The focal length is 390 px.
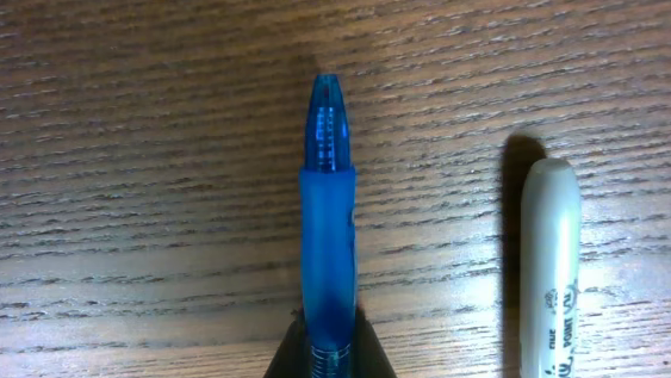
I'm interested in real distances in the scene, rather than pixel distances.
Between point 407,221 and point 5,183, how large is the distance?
0.09m

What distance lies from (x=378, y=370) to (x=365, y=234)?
0.100 feet

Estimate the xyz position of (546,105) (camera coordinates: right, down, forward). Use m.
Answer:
(0.043, -0.017, 0.079)

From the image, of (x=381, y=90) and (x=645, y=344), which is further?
(x=645, y=344)

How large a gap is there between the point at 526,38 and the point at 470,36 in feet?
0.04

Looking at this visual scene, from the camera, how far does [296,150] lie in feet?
0.27

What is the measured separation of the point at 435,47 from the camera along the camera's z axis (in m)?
0.07

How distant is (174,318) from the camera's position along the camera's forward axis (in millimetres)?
96

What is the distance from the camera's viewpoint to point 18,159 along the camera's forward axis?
0.269 feet

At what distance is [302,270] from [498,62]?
5.7 centimetres

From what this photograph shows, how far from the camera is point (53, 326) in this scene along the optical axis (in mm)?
97

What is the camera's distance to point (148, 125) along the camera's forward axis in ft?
0.26

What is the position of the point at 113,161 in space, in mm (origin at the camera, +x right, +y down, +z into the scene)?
(-48, -6, 82)

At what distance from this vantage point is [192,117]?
0.260ft

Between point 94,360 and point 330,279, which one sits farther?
point 94,360

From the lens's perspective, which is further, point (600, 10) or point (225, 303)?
point (225, 303)

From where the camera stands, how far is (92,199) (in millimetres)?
85

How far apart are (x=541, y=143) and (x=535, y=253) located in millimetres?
23

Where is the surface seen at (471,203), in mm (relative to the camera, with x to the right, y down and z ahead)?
(30, 3, 86)

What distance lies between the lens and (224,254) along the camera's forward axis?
0.295ft
